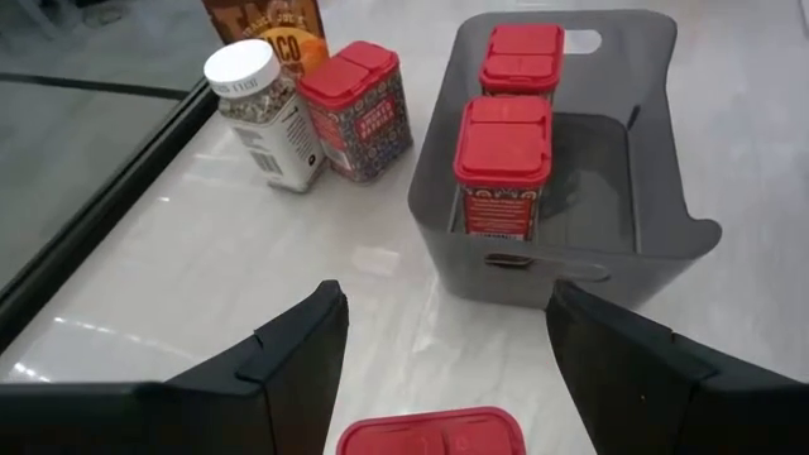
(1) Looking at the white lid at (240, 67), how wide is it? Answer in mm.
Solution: Approx. 48 mm.
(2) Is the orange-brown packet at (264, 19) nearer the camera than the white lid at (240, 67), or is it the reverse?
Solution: The white lid.
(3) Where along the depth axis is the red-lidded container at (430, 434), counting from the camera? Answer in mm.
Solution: Approx. 138 mm.
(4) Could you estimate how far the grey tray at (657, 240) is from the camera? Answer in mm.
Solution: Approx. 261 mm.
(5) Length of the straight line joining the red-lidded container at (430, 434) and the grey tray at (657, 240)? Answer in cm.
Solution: Approx. 20.6 cm.
